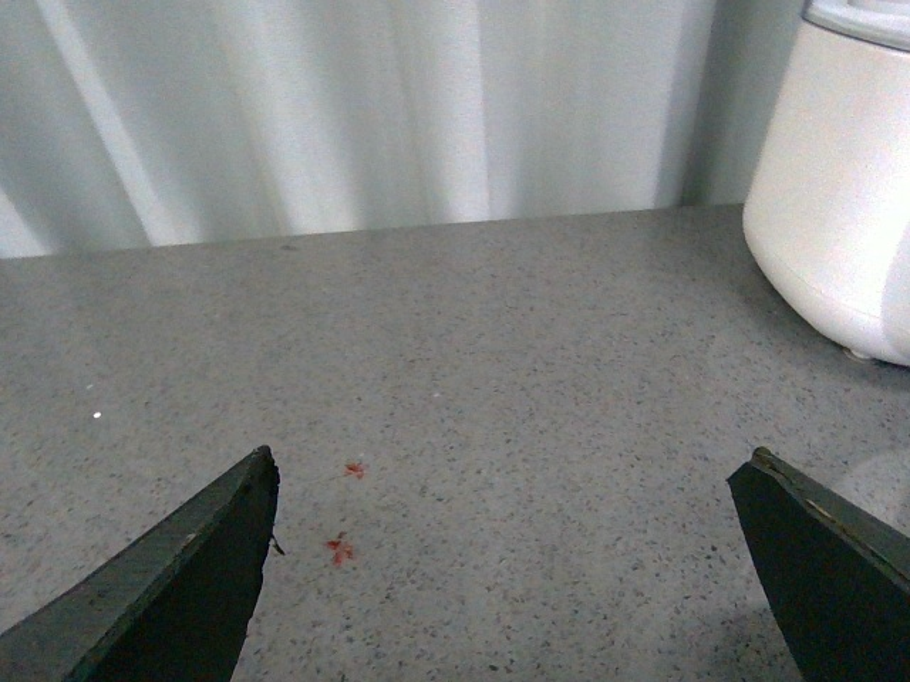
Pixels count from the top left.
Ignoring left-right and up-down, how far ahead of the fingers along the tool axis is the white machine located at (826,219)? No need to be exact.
roughly 22 centimeters
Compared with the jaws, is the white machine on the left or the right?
right
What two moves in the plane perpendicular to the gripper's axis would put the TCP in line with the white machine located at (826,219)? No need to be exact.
right 19 centimeters, then down 2 centimeters
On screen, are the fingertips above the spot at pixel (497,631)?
yes
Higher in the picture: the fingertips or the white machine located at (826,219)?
the white machine located at (826,219)
